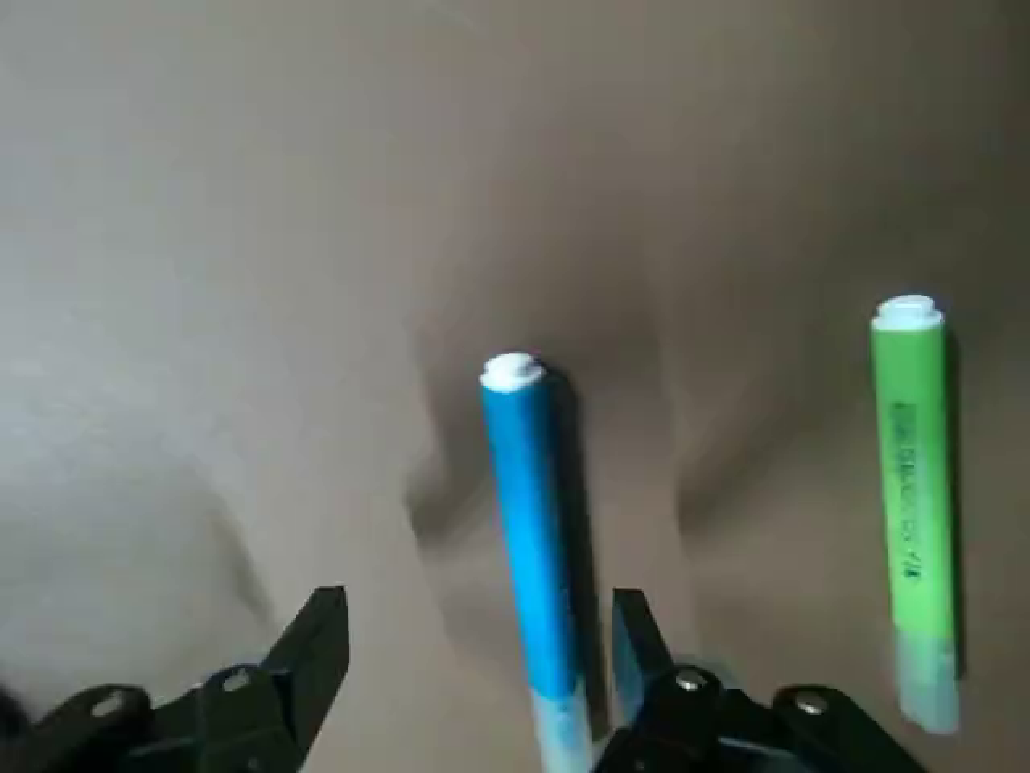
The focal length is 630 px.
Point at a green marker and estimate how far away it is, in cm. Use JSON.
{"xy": [911, 501], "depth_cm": 16.4}
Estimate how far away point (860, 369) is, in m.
0.16
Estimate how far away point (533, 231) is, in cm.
14.8
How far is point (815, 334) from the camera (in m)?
0.16
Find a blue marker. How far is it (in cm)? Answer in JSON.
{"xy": [533, 532], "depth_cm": 16.0}
